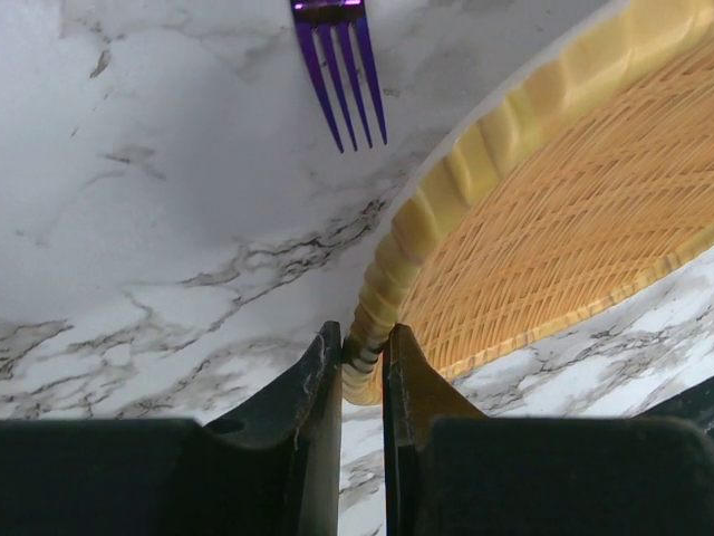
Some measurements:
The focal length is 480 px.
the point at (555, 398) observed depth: 0.295 metres.
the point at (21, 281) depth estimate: 0.168 metres.
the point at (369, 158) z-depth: 0.183 metres.
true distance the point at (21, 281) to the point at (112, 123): 0.063 metres.
